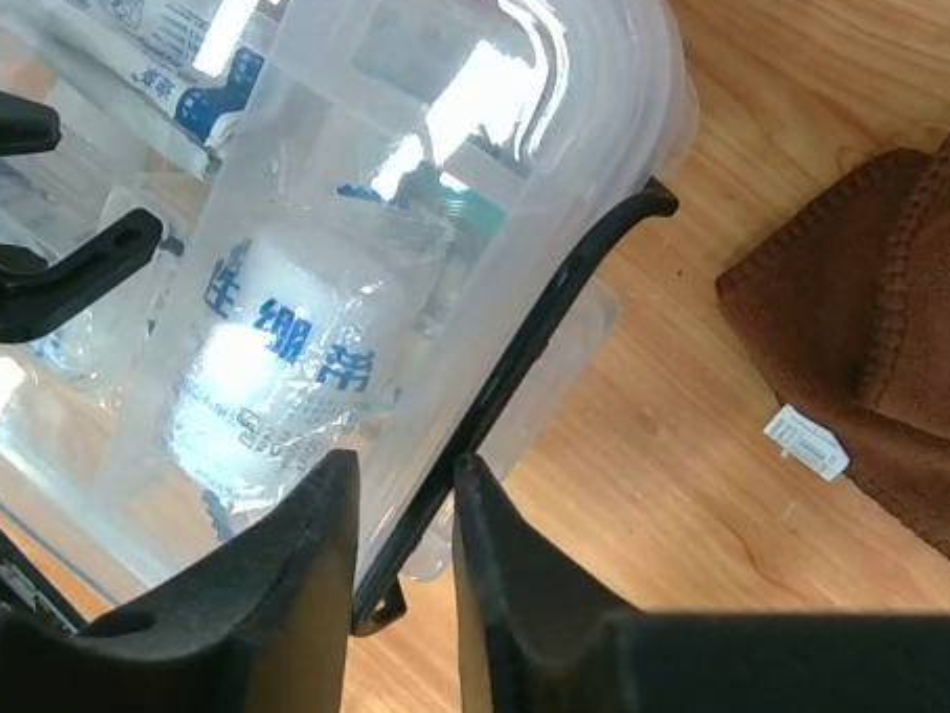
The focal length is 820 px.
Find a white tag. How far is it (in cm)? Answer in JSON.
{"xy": [802, 438], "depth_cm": 24.1}
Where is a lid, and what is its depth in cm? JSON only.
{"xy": [373, 86], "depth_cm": 14.0}
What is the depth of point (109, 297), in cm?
17.0
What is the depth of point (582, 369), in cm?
27.0
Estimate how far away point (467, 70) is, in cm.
13.2
